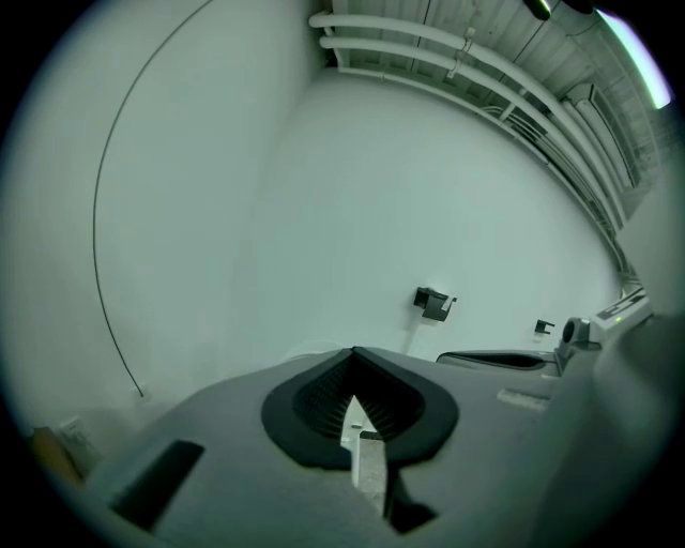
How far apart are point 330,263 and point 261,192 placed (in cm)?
57.2

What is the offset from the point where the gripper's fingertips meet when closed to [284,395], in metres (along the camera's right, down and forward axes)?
(-0.033, -0.003, -0.055)

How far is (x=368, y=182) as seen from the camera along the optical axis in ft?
2.54

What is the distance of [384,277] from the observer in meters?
0.79

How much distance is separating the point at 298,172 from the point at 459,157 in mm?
976

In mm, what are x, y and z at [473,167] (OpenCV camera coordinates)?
(805, -658, 740)

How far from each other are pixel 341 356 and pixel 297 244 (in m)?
0.77

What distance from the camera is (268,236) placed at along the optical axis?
807 millimetres

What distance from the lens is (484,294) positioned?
2.540 feet

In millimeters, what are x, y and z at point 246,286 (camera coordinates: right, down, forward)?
(-549, 78, 822)

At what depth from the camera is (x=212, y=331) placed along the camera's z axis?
724 millimetres

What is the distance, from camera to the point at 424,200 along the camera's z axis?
766 millimetres

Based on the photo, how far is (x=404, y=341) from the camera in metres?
0.80

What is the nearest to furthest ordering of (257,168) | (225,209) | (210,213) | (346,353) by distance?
(346,353)
(210,213)
(225,209)
(257,168)

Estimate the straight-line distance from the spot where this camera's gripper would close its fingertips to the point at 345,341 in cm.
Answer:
77.1

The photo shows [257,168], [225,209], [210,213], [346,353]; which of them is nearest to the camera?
[346,353]

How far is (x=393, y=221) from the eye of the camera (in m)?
0.78

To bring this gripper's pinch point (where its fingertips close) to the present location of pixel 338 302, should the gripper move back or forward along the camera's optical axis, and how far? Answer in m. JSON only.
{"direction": "forward", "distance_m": 0.697}

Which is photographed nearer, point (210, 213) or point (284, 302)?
point (210, 213)

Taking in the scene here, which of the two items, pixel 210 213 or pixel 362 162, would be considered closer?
pixel 210 213

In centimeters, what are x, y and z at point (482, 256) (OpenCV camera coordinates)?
(79.4, -9.4, 76.6)

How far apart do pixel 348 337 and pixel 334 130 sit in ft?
3.90

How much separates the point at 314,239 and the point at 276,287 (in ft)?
1.06

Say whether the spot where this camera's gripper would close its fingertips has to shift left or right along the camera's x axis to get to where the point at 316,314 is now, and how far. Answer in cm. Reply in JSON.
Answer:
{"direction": "left", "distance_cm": 15.5}

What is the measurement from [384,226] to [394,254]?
0.487 feet

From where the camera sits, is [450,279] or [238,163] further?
[450,279]

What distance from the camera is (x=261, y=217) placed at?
2.642ft
